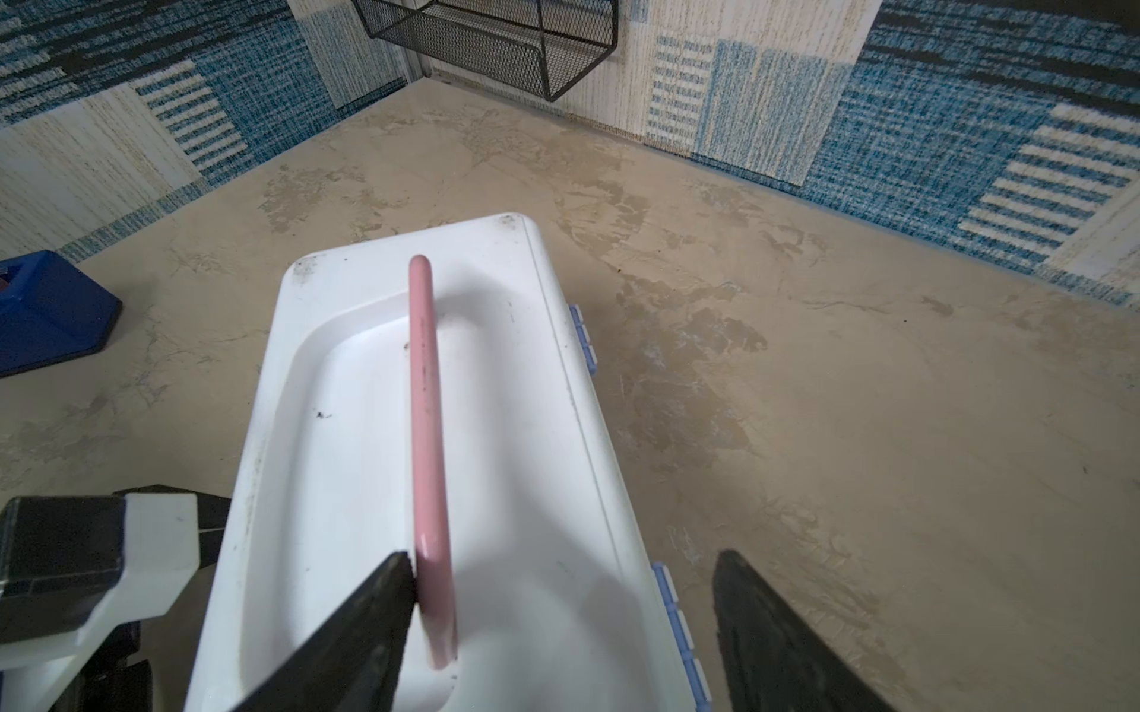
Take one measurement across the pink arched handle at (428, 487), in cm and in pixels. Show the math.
Real span ≈ 11.9 cm
Edges: (413, 257), (441, 668)
Span in the image = √((441 − 413)² + (668 − 257)²) = 412 px
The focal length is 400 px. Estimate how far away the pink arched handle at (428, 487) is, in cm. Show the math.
Distance = focal length × real span ÷ span in the image = 400 × 11.9 ÷ 412 = 11.6 cm
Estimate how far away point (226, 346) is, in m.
0.35
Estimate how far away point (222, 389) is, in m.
0.33
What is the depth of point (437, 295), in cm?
19.1
